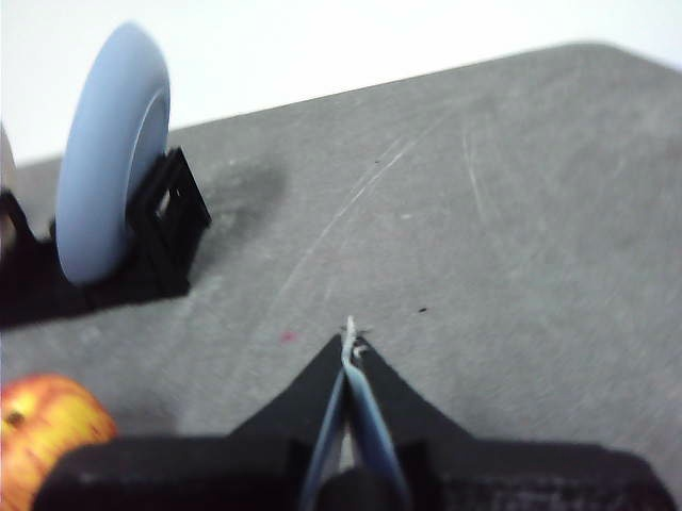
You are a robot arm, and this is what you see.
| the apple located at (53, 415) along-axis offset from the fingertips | 5.8 centimetres |
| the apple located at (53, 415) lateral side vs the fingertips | Left |
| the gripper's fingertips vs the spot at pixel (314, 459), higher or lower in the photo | Higher |
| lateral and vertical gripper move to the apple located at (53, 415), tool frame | Left: 13.0 centimetres, down: 7.1 centimetres |
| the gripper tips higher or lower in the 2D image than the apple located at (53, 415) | Higher |
